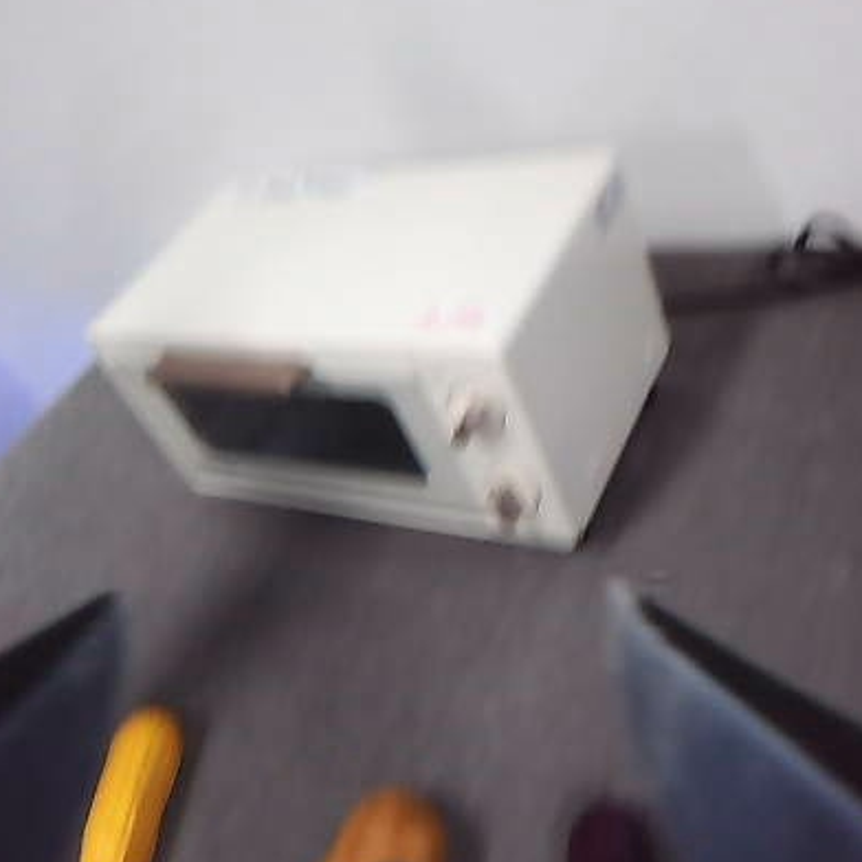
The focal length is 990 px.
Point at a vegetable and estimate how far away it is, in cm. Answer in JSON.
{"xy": [130, 808], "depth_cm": 62.1}
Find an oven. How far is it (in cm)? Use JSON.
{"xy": [396, 339], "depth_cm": 58.0}
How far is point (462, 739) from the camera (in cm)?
60.8
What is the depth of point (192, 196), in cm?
112.2
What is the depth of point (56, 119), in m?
1.130
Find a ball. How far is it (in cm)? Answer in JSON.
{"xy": [383, 843], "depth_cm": 52.1}
